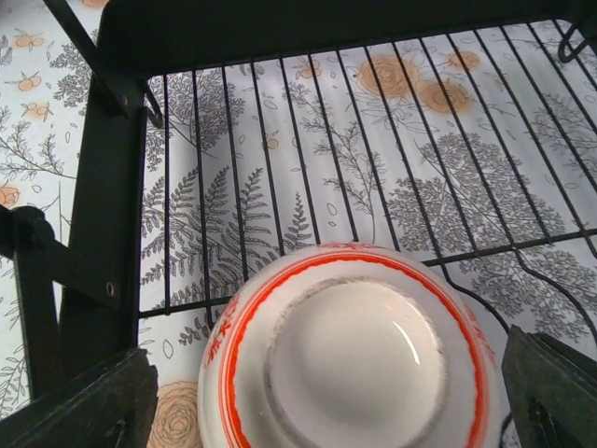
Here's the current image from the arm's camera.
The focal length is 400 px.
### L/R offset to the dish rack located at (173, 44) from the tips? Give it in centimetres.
Left: 9 centimetres

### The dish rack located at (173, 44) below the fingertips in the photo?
No

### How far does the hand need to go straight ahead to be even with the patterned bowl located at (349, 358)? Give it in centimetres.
1 centimetre

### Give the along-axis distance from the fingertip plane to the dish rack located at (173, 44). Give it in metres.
0.17 metres

